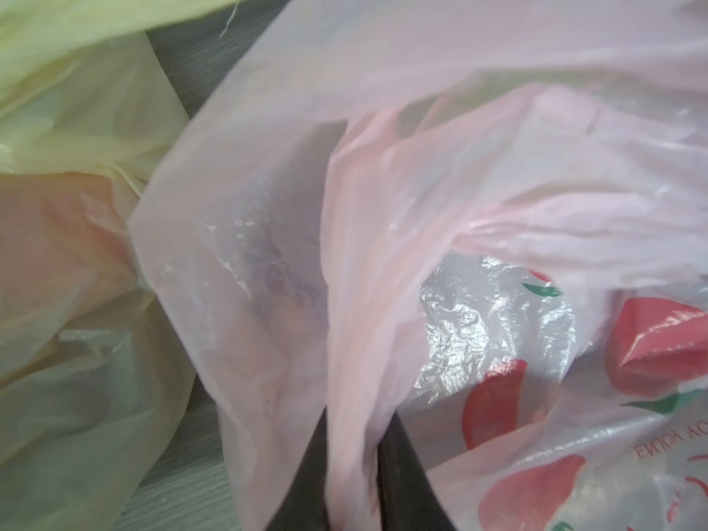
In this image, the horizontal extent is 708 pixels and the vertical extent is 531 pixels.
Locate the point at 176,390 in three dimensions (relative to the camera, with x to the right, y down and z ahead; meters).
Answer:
(-0.087, 0.057, 0.146)

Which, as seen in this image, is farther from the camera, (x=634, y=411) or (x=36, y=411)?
(x=634, y=411)

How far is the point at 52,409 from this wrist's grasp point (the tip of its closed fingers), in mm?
107

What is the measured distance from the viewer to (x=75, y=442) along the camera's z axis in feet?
0.36

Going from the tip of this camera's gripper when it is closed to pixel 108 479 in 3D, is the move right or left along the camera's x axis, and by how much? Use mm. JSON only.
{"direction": "left", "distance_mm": 94}

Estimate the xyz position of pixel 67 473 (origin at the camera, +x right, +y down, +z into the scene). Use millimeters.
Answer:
(-101, 68, 105)

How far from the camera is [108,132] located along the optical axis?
107mm

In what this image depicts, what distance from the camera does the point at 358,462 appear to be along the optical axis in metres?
0.07

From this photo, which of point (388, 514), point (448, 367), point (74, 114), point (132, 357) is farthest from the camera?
point (448, 367)

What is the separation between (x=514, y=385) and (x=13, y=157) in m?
0.21

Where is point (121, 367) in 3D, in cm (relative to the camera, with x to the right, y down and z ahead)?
(-9.6, 3.9, 12.2)

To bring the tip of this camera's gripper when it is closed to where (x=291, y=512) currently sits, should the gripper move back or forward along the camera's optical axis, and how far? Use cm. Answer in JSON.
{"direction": "back", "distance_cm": 3.8}

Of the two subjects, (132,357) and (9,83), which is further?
(132,357)

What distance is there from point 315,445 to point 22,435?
0.10 metres

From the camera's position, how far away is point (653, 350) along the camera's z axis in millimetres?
141

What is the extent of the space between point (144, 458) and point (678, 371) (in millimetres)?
243

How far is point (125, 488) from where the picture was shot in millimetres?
126

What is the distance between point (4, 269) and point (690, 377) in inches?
10.52

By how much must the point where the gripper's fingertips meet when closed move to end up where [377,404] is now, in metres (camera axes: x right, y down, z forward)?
(0.007, -0.013, -0.015)

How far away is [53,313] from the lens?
10.5 centimetres

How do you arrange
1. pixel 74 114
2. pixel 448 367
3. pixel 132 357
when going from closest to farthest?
pixel 74 114 < pixel 132 357 < pixel 448 367

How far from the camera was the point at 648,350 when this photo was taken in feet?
0.46

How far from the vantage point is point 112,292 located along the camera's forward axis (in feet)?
0.41

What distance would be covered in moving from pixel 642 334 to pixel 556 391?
4.5cm

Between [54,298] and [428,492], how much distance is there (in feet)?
0.43

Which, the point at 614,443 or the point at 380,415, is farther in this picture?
the point at 614,443

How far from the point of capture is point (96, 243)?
0.368ft
